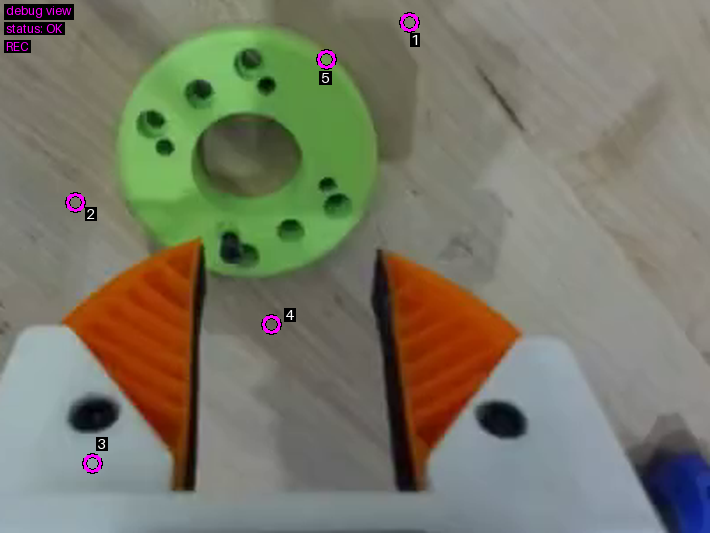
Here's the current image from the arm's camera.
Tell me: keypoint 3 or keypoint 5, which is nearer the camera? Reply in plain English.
Keypoint 3 sits closer.
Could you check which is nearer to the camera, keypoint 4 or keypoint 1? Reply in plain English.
Keypoint 1 sits closer.
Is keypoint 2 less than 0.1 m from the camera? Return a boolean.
False
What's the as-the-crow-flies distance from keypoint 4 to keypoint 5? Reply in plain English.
approx 0.114 m
